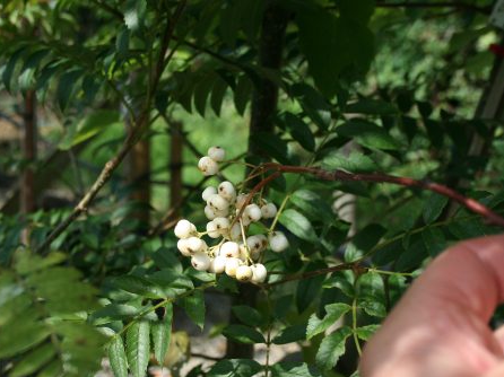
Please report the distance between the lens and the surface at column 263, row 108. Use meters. 0.727 m.
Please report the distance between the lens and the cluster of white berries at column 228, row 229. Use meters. 0.585 m.
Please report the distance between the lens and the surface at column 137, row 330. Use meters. 0.586 m.
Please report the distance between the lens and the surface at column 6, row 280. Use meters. 0.460 m.
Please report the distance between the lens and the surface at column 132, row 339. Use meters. 0.584 m.
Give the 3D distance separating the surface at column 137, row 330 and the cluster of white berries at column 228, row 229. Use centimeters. 8.8 cm.
